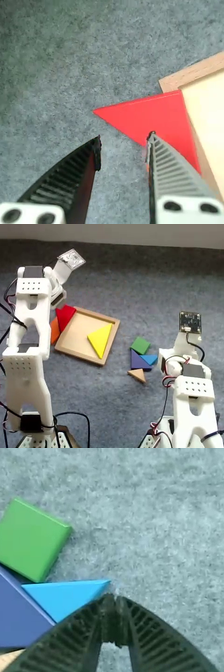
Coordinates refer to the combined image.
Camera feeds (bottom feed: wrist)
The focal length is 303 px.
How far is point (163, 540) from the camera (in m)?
0.166
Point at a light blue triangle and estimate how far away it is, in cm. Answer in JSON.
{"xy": [63, 595], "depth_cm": 15.5}
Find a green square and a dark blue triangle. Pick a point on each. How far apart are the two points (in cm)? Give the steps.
Green square: at (27, 538), depth ~ 16.1 cm
Dark blue triangle: at (5, 613), depth ~ 15.7 cm
Gap across the image ~ 4.0 cm
Depth gap = 16.1 - 15.7 = 0.4 cm
Distance = sqrt(gap across the image**2 + depth gap**2) = sqrt(4.0**2 + 0.4**2) = 4.0 cm
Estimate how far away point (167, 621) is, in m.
0.160
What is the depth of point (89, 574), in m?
0.165
